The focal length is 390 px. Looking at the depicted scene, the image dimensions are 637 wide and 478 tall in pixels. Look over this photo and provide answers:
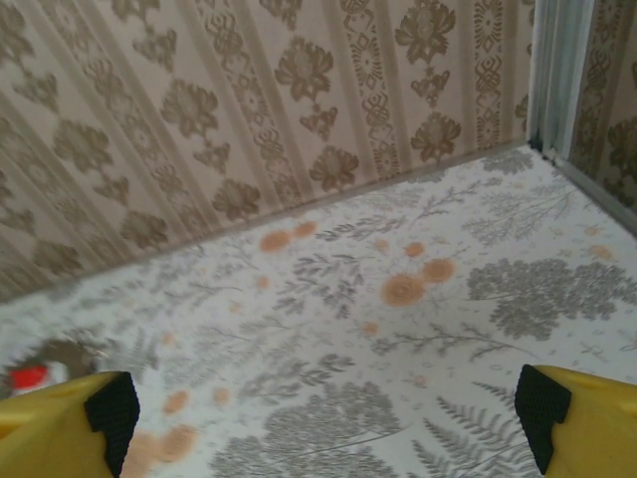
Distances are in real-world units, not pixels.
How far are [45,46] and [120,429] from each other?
0.459m

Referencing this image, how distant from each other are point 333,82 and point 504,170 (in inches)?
9.05

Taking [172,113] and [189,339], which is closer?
[189,339]

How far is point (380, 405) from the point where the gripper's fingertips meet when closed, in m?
0.234

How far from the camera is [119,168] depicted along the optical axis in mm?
490

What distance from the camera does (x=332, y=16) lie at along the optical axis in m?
0.412

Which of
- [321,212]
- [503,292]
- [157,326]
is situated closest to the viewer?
[503,292]

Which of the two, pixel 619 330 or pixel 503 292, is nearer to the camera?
pixel 619 330

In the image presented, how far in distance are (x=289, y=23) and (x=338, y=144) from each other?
155 millimetres

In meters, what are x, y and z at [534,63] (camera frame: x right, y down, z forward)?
(0.258, -0.212, 0.464)

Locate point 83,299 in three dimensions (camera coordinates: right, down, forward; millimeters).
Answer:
(-315, 80, 509)

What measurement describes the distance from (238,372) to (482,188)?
0.336 metres

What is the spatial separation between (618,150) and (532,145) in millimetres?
106

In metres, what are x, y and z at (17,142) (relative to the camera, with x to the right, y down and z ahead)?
(-0.359, -0.113, 0.454)

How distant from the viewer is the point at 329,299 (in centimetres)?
39.6

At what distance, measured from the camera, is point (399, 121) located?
0.498 m

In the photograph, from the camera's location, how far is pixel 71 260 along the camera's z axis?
570 millimetres

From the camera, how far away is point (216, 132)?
47.6cm

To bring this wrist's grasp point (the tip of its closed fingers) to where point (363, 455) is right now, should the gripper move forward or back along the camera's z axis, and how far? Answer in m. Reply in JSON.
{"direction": "forward", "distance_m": 0.186}

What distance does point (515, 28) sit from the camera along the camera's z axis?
441 millimetres

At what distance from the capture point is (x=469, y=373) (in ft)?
0.988

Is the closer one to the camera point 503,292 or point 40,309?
point 503,292

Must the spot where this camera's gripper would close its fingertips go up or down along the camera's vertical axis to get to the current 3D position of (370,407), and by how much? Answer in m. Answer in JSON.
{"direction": "down", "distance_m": 0.097}

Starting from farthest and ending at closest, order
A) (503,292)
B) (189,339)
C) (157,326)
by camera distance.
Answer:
(157,326) > (189,339) > (503,292)

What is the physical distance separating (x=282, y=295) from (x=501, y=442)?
0.240 m

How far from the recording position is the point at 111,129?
1.502ft

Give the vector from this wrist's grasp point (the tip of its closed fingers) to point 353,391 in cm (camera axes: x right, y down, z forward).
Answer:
(2.5, 8.9, 22.3)
